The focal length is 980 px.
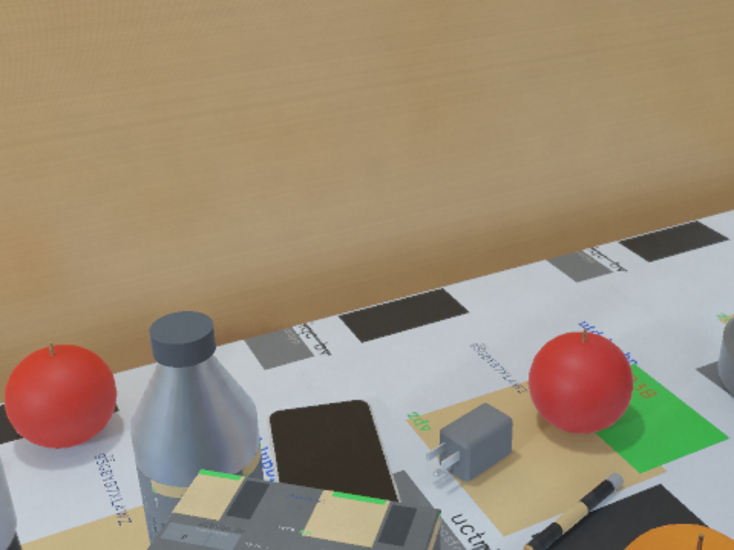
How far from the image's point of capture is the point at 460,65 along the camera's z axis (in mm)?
828

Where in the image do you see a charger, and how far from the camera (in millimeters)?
[474,443], 623 millimeters

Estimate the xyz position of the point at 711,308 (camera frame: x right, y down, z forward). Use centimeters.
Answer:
(29.3, 2.9, 81.7)

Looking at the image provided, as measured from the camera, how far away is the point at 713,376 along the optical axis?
0.730 m

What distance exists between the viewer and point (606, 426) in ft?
2.154

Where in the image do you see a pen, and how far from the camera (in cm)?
(567, 520), 58.9 cm

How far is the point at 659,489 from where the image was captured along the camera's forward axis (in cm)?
62.3

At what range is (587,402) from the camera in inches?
25.13

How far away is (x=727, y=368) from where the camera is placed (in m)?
0.706

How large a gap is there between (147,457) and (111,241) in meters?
0.317

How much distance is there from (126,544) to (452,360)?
0.282 m

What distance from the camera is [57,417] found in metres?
0.646

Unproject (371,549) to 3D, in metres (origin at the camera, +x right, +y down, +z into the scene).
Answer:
(0.002, 0.094, 0.338)

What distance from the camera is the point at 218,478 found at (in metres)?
0.374
